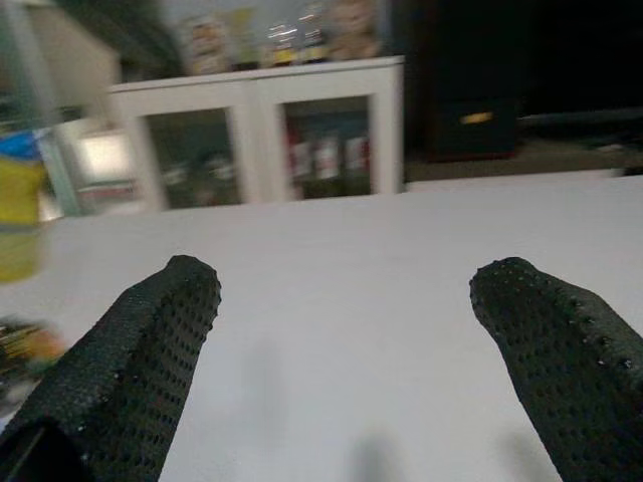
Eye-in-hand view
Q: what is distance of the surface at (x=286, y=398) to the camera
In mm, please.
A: It's about 252 millimeters away.
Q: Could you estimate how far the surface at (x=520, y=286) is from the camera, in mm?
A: Its depth is about 87 millimeters.
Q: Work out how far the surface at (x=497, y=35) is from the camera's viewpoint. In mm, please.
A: 873 millimeters or so.
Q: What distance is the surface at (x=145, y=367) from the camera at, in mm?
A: The camera is 68 millimeters from the surface at (x=145, y=367).
